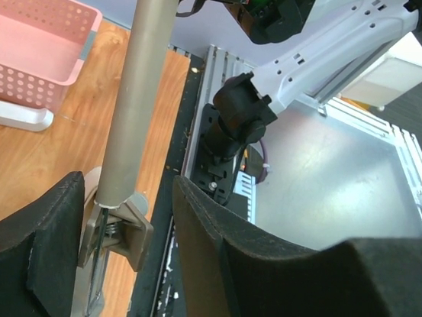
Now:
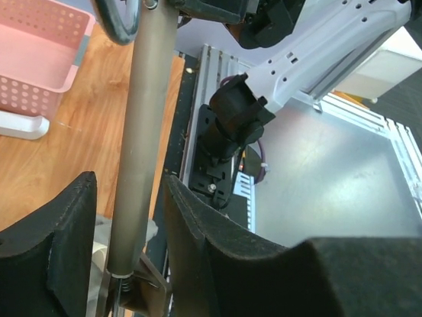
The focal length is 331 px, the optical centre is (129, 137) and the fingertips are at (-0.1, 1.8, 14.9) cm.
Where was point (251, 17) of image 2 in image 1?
[262, 11]
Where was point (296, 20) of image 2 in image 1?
[306, 18]
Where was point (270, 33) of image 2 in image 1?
[280, 28]
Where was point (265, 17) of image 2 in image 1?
[275, 12]
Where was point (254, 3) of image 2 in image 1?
out of view
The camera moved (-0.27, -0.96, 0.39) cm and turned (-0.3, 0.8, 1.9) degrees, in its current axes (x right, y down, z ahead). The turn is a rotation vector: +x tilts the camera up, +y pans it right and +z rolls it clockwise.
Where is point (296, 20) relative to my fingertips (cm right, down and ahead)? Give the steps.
Match in image 1: (306, 18)
Lens distortion: too large to triangulate
Depth by eye ≈ 29.2 cm
Right of the camera ≈ 14.9 cm
Down from the camera ≈ -10.5 cm
From the fingertips = (right, down, depth) − fingertips = (14.9, -10.5, 29.2) − (-0.1, 1.8, 14.9) = (15.0, -12.3, 14.3) cm
If I closed now, would that point be between the fingertips? no
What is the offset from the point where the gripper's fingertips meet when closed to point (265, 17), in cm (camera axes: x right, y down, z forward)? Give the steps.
Match in image 1: (275, 12)
Lens distortion: too large to triangulate
Depth by eye ≈ 26.8 cm
Right of the camera ≈ 11.1 cm
Down from the camera ≈ -9.9 cm
From the fingertips = (right, down, depth) − fingertips = (11.1, -9.9, 26.8) − (-0.1, 1.8, 14.9) = (11.2, -11.7, 11.9) cm
If I closed now, would that point be between the fingertips? no
